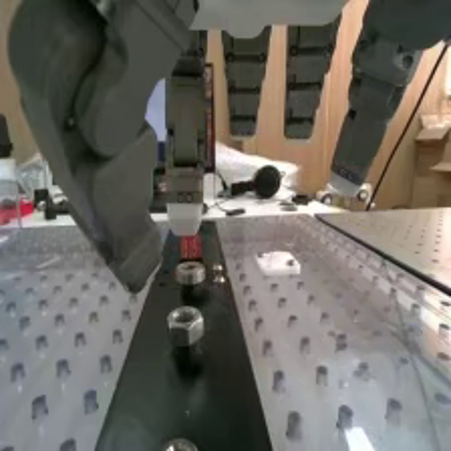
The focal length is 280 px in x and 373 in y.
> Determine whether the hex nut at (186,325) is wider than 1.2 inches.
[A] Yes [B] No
B
